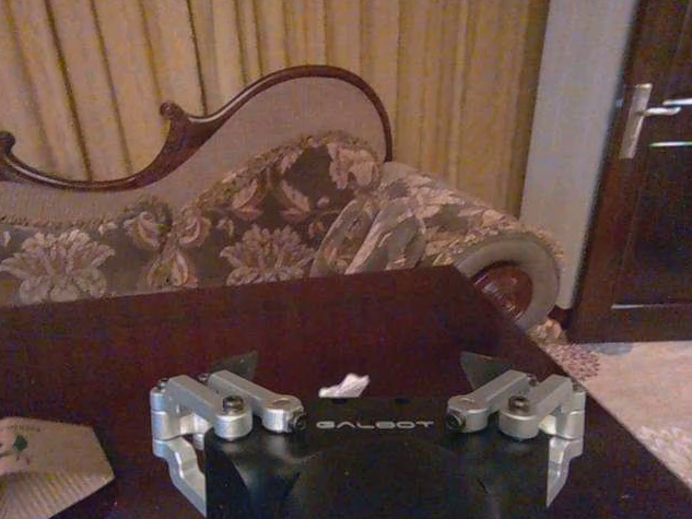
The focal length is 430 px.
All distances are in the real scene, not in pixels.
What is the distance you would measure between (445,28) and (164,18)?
4.252ft

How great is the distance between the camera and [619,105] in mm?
1474

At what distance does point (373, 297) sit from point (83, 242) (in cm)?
120.5

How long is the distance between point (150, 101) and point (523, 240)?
175.9cm

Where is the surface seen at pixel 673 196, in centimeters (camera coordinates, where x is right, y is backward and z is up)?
(118.6, -155.1, 23.0)

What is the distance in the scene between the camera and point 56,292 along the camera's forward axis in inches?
51.67

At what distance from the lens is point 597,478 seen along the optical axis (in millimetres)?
275

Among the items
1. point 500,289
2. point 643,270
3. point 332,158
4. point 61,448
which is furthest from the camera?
point 643,270

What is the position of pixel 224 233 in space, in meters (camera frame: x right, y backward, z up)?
(-0.390, -1.368, 0.084)

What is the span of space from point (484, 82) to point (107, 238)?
6.351 feet

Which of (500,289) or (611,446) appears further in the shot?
(500,289)

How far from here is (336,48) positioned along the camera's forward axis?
6.680 ft

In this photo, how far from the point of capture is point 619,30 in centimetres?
144.4

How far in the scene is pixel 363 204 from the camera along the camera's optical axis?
1227 mm

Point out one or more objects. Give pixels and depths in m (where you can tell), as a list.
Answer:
- tabletop [323,314]: 0.471 m
- small white paper scrap [344,385]
- tan wrapper [38,461]: 0.259 m

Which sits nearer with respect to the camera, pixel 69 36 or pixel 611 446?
pixel 611 446

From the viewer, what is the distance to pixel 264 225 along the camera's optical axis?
4.546 feet

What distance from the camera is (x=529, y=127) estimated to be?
7.739 ft
